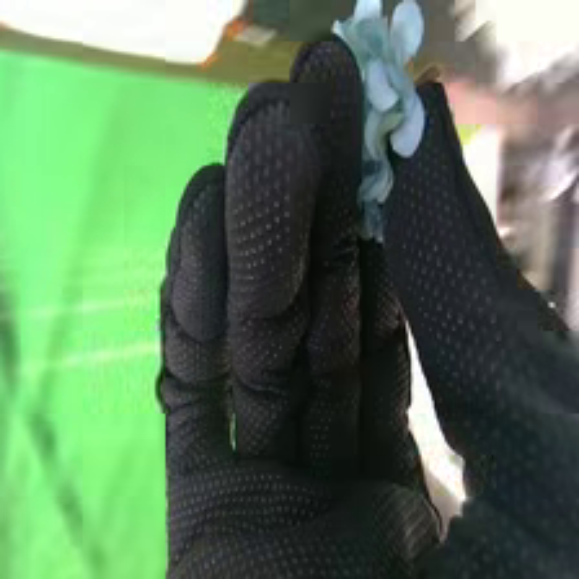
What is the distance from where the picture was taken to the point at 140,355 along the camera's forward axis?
1109mm

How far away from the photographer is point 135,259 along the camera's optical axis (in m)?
1.065

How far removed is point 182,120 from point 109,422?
2.279ft

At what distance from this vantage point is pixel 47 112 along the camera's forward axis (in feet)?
2.991

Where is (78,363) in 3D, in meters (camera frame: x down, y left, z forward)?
(0.150, 0.753, 1.021)

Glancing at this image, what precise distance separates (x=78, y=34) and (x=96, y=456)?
1118 mm

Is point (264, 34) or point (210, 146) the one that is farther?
point (210, 146)

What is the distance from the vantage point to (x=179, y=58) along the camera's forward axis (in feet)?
0.915

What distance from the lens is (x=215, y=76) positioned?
324mm

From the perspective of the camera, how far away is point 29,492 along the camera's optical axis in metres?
1.007

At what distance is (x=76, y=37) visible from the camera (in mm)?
239

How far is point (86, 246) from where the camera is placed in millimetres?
993

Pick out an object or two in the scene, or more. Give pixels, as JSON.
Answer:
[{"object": "light blue flower", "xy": [386, 104]}]

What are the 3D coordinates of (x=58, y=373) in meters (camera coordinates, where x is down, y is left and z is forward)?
(0.167, 0.808, 0.998)

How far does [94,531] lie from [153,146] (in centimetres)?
86.5

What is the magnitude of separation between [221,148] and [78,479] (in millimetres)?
877

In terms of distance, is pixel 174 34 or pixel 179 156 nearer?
pixel 174 34
